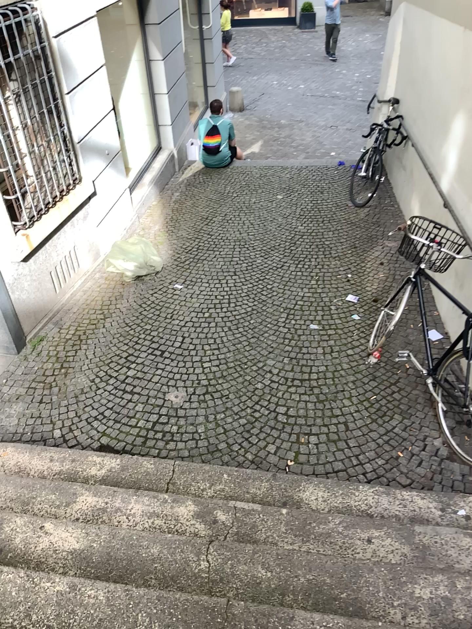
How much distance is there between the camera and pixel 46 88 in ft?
13.0

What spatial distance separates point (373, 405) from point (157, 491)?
1.60m

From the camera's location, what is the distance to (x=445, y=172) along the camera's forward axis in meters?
4.03

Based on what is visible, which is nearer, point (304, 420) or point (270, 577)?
point (270, 577)

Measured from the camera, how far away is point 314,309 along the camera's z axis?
452cm

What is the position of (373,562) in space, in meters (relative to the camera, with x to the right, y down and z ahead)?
(0.58, 1.07, 2.19)

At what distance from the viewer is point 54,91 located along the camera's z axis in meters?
4.04

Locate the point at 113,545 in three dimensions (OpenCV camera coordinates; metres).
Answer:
(-0.53, 1.03, 2.25)

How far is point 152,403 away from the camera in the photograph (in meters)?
3.62

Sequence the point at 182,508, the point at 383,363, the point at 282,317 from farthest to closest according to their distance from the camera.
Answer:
1. the point at 282,317
2. the point at 383,363
3. the point at 182,508

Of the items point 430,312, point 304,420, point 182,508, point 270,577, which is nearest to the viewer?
point 270,577

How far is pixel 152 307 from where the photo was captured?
459cm

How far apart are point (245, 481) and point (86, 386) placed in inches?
58.9

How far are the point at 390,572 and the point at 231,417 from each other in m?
1.55

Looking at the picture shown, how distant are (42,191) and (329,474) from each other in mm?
3041

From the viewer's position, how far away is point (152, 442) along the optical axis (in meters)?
3.31

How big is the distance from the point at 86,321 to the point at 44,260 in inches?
23.9

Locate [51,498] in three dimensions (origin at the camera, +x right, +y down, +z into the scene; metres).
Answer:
(-0.92, 0.96, 2.62)

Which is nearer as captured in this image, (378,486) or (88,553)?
(88,553)

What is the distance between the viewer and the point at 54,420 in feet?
11.4

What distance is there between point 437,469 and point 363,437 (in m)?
0.47

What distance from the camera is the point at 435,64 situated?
4.48 metres

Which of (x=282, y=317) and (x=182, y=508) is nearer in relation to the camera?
(x=182, y=508)
